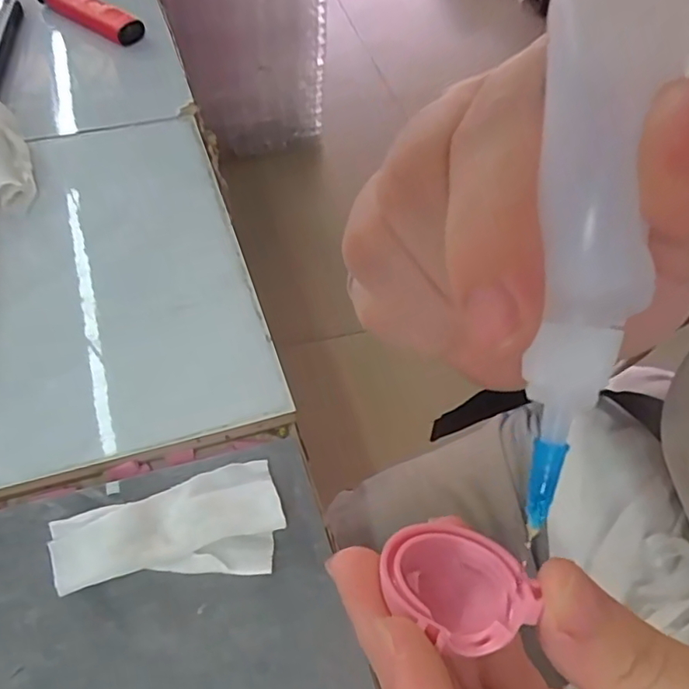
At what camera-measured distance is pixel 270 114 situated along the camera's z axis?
5.012 ft

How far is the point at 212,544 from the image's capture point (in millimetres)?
178

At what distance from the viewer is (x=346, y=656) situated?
0.163m

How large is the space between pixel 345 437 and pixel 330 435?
3.8cm

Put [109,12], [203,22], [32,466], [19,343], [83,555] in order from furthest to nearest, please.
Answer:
[203,22] → [109,12] → [19,343] → [32,466] → [83,555]

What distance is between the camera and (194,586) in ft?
0.566

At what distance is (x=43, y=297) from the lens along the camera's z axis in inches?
9.35

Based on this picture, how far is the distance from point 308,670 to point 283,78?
151.4 centimetres

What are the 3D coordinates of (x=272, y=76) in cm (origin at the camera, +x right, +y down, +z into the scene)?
(-17.6, -62.0, 147.3)

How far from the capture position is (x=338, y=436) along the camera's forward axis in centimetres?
137.9

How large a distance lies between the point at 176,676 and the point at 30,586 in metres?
0.054

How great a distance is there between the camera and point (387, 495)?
0.403 m

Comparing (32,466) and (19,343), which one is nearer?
(32,466)

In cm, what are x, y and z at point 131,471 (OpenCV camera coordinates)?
(-7.6, 4.6, 20.1)

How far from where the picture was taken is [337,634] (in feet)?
0.545

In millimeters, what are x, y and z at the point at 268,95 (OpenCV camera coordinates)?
(-189, -586, 1496)

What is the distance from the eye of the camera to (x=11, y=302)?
0.231 m

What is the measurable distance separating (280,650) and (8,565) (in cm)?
9.0

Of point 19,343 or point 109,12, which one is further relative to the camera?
point 109,12

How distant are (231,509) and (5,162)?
19.7cm

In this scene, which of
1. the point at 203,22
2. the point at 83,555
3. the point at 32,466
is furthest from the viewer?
the point at 203,22

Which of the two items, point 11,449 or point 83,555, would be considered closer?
point 83,555

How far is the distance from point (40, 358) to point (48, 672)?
4.46 inches
